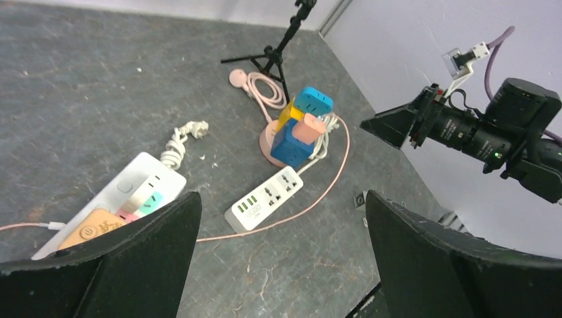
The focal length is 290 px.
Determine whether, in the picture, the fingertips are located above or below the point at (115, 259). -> In the picture, the fingertips are above the point at (115, 259).
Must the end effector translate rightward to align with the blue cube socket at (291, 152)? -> yes
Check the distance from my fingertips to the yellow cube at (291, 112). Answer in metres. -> 0.405m in a straight line.
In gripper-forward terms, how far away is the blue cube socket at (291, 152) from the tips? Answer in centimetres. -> Something like 26.1cm.
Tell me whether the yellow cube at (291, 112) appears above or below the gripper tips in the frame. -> In the frame, the yellow cube at (291, 112) is above the gripper tips.
